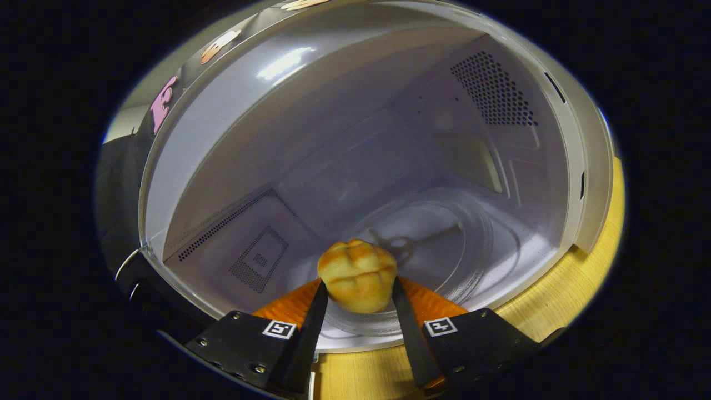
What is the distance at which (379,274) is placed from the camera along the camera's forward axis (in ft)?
0.394

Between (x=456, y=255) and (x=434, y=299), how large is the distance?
0.226 ft

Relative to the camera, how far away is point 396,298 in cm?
11.2

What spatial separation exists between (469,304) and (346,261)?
10.1 cm

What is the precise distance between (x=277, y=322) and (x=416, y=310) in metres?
0.073

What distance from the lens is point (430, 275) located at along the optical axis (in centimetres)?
14.2

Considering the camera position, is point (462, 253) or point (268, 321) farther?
point (462, 253)

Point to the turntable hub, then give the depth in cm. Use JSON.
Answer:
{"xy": [401, 244], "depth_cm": 19.5}

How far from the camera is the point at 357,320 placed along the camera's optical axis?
13.0cm

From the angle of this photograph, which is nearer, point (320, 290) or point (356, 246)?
point (320, 290)

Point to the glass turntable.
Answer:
[472, 234]

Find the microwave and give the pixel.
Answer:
[577,166]

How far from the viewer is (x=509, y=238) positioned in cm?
11.6

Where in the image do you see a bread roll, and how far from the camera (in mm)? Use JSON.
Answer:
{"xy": [357, 274], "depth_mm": 121}

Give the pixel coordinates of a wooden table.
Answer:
(605, 234)

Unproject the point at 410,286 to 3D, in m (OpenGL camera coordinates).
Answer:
(0.036, -0.064, -0.114)

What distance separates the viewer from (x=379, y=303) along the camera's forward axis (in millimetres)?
113

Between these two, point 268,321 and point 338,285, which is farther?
point 338,285

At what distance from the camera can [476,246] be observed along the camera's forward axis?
0.136 m

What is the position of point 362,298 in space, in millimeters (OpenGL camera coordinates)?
(1, -73, -112)

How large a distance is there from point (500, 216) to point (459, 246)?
56 millimetres

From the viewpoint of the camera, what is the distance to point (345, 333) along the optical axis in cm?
12.2
